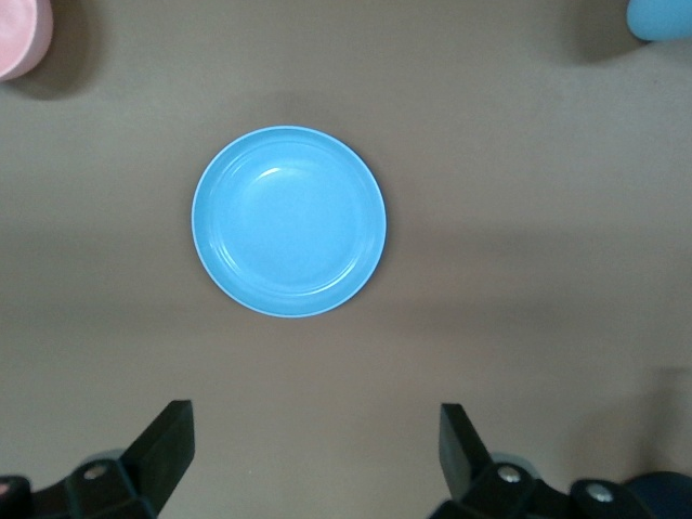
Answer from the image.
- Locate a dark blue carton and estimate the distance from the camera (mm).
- I'd need a view that shows the dark blue carton, and this one doesn't.
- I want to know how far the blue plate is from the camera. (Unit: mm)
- 448 mm.
